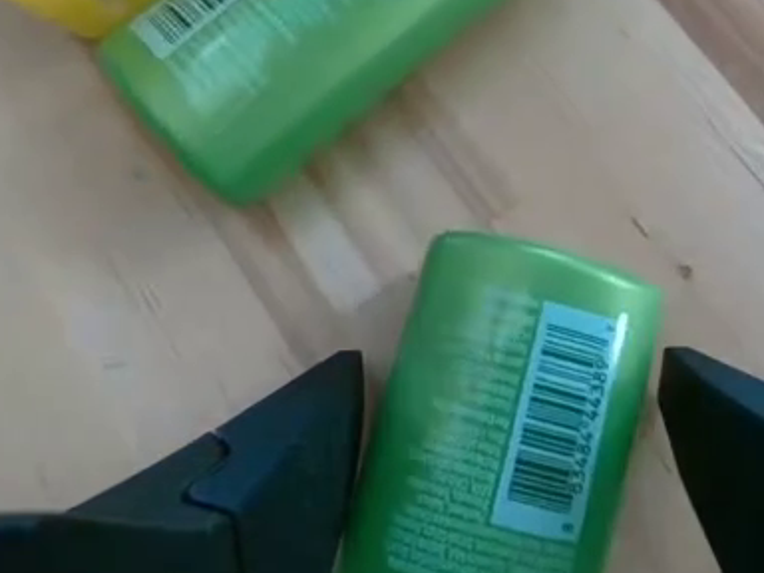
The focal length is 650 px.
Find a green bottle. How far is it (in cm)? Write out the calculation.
Position in the image: (478, 540)
Edges: (380, 418), (624, 476)
Size in pixels = sqrt((624 - 380)**2 + (476 - 418)**2) = 251 px
Physical size ~ 3.6 cm
Depth = focal length * physical size / size in pixels = 650 * 3.6 / 251 = 9.3 cm
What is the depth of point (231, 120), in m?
0.10
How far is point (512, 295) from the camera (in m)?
0.09
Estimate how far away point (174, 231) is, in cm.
12.2
